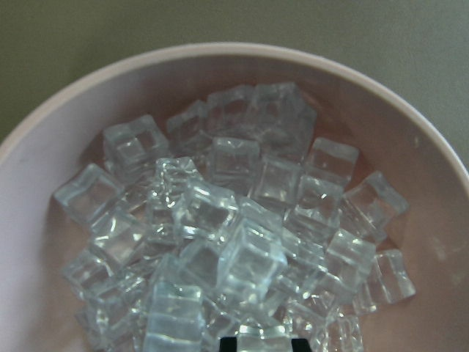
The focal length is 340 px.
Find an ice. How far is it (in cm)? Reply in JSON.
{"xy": [90, 194], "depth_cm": 16.2}
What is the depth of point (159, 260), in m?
0.169
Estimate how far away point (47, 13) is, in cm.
18.7
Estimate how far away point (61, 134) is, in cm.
12.5
